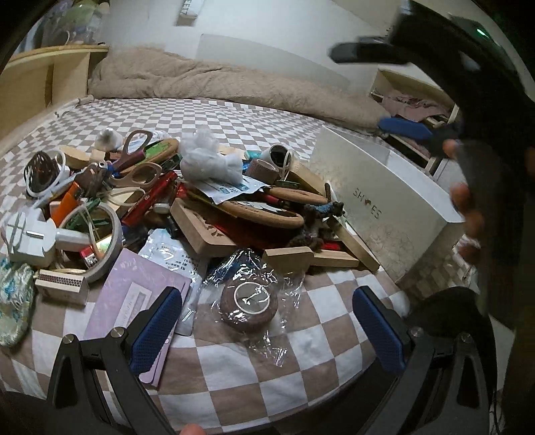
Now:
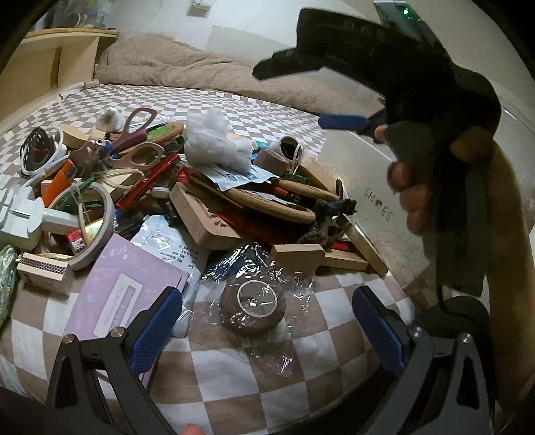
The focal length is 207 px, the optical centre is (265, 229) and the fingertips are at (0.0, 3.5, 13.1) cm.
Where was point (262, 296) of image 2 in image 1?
[255, 296]
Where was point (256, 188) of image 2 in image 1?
[248, 198]
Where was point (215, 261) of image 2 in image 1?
[214, 267]
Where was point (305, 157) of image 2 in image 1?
[294, 163]
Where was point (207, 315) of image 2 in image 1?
[209, 314]
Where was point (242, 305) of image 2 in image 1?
[238, 304]
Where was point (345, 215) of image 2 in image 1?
[335, 217]
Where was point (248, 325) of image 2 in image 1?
[244, 321]
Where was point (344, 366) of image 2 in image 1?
[338, 357]
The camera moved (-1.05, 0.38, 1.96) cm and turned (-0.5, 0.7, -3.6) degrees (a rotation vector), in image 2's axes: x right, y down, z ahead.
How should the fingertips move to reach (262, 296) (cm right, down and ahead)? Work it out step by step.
Match in image 1: (255, 296)
Lens distortion: small
Corrected for the turn = (255, 296) rotated by (0.5, -0.7, 3.6) degrees = (248, 293)
Shift in x = 248 - 262 = -14 px
Pixels from centre = 248 - 265 = -17 px
Depth = (focal length · move right - pixels from centre · move ahead) / shift = (207 · (-1.05) - (-17) · 1.96) / (-14) = (-217.35 - (-33.32)) / (-14) = -184.03 / (-14) = 13.1 cm
Right of the camera ≈ -0.2 cm
Down from the camera ≈ 4.4 cm
From the fingertips = (right, down, depth) - fingertips = (-0.2, 4.4, 13.1) - (0.0, 3.5, 13.1) = (-0.2, 0.9, 0.0) cm
Would closing now pinch that exact spot? yes
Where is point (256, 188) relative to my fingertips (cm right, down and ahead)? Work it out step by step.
Match in image 1: (248, 198)
Lens distortion: small
Corrected for the turn = (248, 198) rotated by (0.5, -0.7, 3.6) degrees = (247, 195)
Shift in x = 247 - 256 = -9 px, too small to triangulate
Depth ≈ 21.2 cm
Right of the camera = (x - centre x) · depth / focal length = (256 - 265) · 21.2 / 207 = -0.9 cm
Down from the camera = (y - centre y) · depth / focal length = (188 - 229) · 21.2 / 207 = -4.2 cm
From the fingertips = (right, down, depth) - fingertips = (-0.9, -4.2, 21.2) - (0.0, 3.5, 13.1) = (-0.9, -7.7, 8.1) cm
Would closing now pinch that exact spot? no
